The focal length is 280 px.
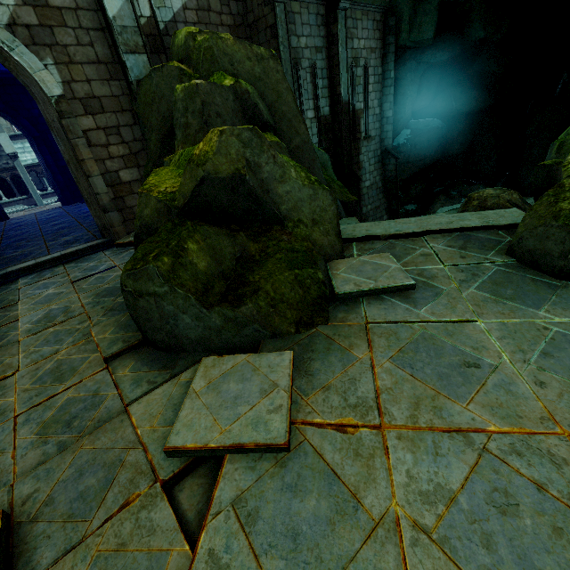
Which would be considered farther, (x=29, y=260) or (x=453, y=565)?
(x=29, y=260)

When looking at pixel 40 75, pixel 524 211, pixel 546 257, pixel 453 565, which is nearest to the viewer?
pixel 453 565

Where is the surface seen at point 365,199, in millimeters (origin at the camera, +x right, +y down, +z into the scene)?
(4410, -4654, 15594)

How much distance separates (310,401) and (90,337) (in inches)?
138

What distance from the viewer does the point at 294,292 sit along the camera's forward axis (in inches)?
143

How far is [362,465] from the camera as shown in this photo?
2016 mm

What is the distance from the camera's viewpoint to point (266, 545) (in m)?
1.71

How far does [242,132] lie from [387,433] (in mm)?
4035

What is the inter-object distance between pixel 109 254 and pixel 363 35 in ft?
45.7

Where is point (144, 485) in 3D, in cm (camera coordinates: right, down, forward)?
(-108, 155, 220)

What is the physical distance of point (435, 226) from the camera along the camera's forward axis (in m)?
5.26

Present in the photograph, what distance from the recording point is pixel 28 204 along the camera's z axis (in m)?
24.5

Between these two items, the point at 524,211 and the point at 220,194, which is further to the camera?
the point at 524,211

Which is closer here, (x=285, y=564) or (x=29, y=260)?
(x=285, y=564)

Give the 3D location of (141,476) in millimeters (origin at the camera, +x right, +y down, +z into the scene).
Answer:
(-1142, 1524, 2264)

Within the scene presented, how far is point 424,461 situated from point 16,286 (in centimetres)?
853

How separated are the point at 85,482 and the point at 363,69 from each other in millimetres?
16628

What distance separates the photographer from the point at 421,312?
11.0 feet

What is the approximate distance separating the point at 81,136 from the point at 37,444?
7.18 meters

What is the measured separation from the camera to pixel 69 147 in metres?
6.90

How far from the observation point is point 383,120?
14.9 metres

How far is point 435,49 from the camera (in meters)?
14.1

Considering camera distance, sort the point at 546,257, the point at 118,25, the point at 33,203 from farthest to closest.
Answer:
the point at 33,203
the point at 118,25
the point at 546,257
